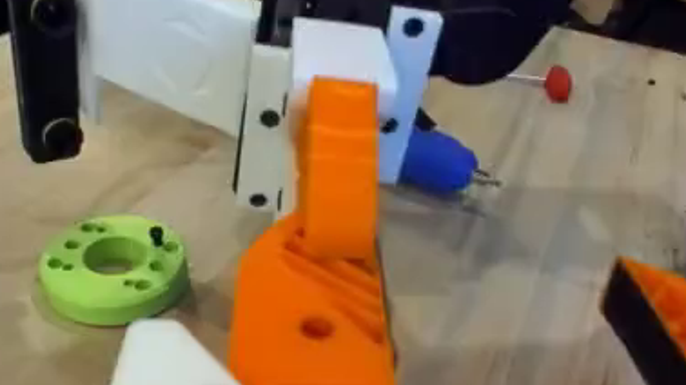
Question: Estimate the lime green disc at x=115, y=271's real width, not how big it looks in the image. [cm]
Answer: 8.7 cm

